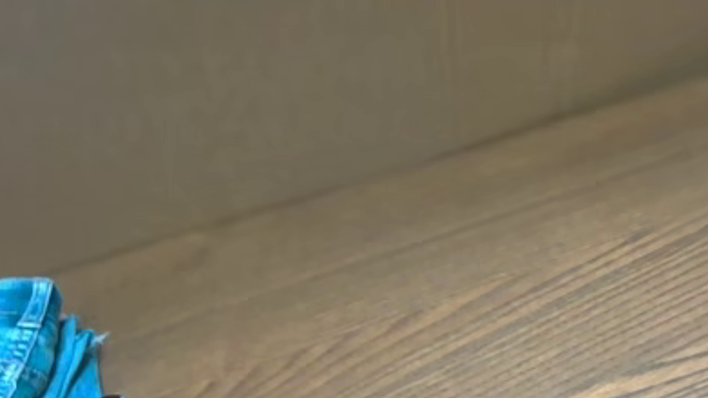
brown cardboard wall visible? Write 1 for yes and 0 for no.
1
